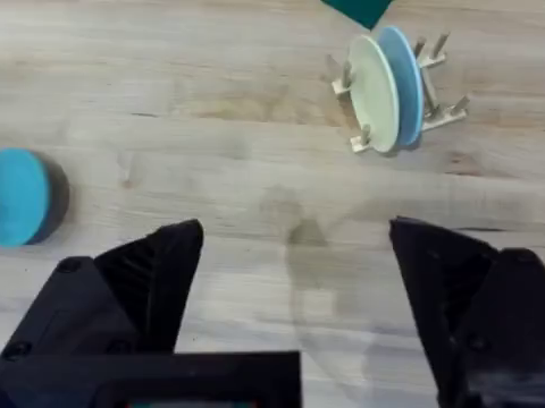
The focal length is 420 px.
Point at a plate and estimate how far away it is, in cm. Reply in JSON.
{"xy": [13, 195], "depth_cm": 48.7}
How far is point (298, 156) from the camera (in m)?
0.475
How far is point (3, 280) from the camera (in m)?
0.493
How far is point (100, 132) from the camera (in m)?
0.497
